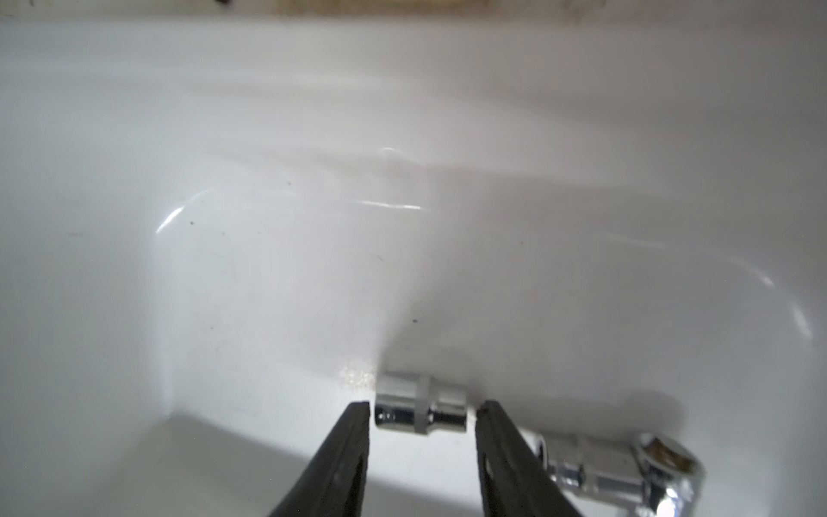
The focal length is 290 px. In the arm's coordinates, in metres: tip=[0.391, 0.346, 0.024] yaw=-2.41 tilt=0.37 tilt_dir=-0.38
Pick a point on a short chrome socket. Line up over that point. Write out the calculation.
Short chrome socket: at (420, 409)
Going straight down, the gripper lands at: (416, 422)
Gap right in the picture ~ 0.001 m
Gap up in the picture ~ 0.007 m
Picture right, in the arm's axes = (cos(yaw), sin(yaw)) = (cos(-2.41), sin(-2.41)) = (-0.744, -0.668)
Picture up, in the arm's axes = (-sin(yaw), cos(yaw)) = (0.668, -0.744)
Move = gap right * picture right + gap up * picture up = 0.001 * (-0.744, -0.668) + 0.007 * (0.668, -0.744) = (0.004, -0.006) m
Target = tip + move = (0.391, 0.346) + (0.004, -0.006) = (0.395, 0.340) m
Distance to move = sqrt(0.004**2 + (-0.006)**2) = 0.007 m
Lined up already (within 0.02 m)? 0.007 < 0.02, so yes
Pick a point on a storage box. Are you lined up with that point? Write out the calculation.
Storage box: at (268, 290)
Going straight down, the gripper lands at: (416, 422)
Gap right in the picture ~ -0.057 m
Gap up in the picture ~ 0.037 m
Picture right, in the arm's axes = (cos(yaw), sin(yaw)) = (cos(-2.41), sin(-2.41)) = (-0.744, -0.668)
Picture up, in the arm's axes = (-sin(yaw), cos(yaw)) = (0.668, -0.744)
Move = gap right * picture right + gap up * picture up = -0.057 * (-0.744, -0.668) + 0.037 * (0.668, -0.744) = (0.067, 0.011) m
Target = tip + move = (0.391, 0.346) + (0.067, 0.011) = (0.458, 0.357) m
Distance to move = sqrt(0.067**2 + 0.011**2) = 0.068 m
Lined up (within 0.02 m)? 0.068 >= 0.02, so no
